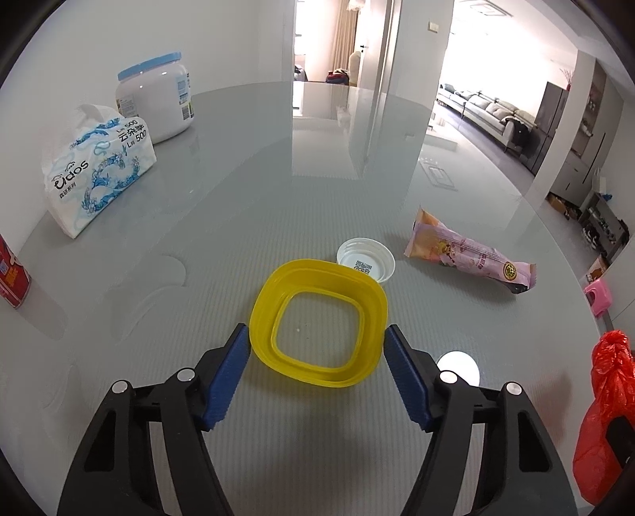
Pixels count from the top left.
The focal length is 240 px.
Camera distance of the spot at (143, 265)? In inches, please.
6.4
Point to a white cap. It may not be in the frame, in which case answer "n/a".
(367, 262)
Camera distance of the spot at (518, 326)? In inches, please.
5.8
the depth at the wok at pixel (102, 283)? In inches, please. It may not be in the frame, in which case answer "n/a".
n/a
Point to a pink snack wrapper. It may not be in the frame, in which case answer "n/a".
(468, 258)
